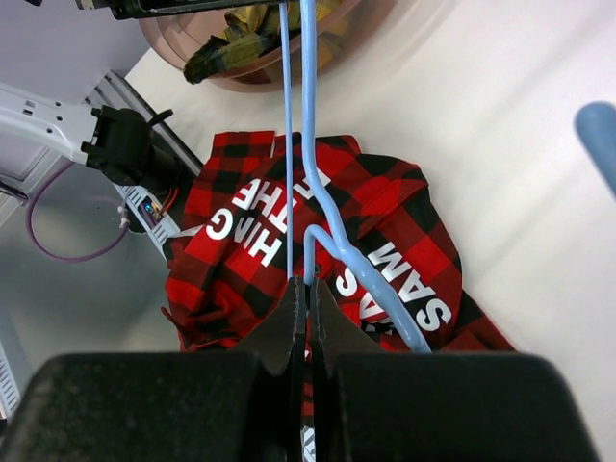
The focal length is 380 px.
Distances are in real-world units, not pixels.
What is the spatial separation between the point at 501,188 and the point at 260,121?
34.4 cm

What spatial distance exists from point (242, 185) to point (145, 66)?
357mm

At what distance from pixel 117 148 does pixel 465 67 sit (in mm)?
446

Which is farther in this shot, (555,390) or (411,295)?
(411,295)

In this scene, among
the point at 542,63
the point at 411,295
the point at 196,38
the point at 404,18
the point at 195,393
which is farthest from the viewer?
the point at 196,38

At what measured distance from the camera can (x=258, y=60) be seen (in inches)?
17.62

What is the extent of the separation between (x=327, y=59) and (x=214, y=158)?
216 millimetres

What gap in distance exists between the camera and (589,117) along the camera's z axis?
403mm

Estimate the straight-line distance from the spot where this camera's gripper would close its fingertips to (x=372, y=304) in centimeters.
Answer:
25.3

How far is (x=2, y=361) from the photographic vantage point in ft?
2.071

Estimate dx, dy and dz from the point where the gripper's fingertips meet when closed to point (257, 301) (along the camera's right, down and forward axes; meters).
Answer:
(-0.063, 0.060, 0.302)

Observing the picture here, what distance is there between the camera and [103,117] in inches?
18.16

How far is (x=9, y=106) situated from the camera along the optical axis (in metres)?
0.408

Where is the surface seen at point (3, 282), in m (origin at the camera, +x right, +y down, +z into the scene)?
(-0.568, 0.087, 0.686)

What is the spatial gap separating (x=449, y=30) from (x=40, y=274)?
75.6cm

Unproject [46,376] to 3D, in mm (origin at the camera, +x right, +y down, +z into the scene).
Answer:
(-24, 13, 34)

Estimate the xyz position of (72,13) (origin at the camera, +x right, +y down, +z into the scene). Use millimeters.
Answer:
(-400, -370, 623)

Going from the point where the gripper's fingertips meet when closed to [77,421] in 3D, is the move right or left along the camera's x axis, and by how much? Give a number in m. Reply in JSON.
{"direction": "left", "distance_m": 0.018}

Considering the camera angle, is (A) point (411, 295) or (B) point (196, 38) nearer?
(A) point (411, 295)

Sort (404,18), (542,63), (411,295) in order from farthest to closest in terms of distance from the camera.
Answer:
(404,18), (542,63), (411,295)

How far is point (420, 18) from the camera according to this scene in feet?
1.674

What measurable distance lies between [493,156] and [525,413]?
1.489ft

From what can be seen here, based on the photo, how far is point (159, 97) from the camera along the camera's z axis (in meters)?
0.661

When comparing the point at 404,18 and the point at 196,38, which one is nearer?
the point at 404,18

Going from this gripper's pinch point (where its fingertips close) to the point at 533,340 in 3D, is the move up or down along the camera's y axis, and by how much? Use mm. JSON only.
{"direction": "down", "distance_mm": 85}

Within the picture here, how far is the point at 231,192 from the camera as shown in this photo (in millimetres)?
542

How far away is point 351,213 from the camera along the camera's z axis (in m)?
0.402
